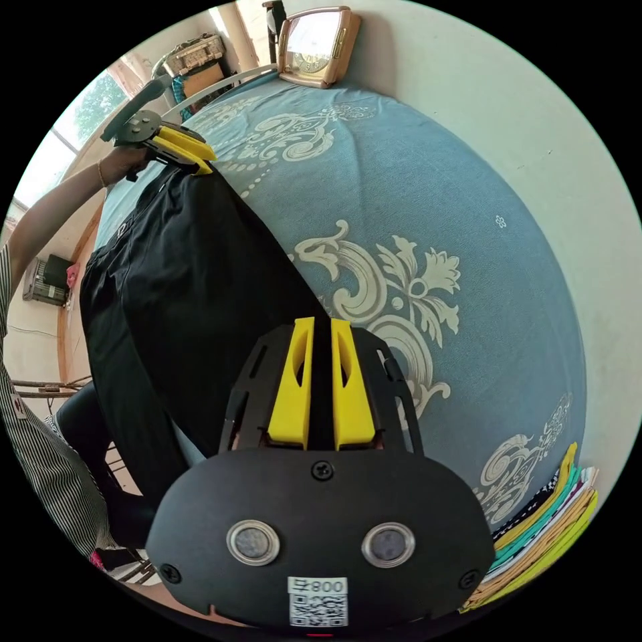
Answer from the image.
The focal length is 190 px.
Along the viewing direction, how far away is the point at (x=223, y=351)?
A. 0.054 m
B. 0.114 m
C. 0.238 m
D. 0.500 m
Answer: C.
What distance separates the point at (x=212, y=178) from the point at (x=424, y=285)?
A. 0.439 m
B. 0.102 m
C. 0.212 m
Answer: A.
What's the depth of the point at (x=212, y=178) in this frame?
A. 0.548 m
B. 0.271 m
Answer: B.
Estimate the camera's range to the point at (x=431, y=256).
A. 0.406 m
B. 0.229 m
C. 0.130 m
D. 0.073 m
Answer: B.
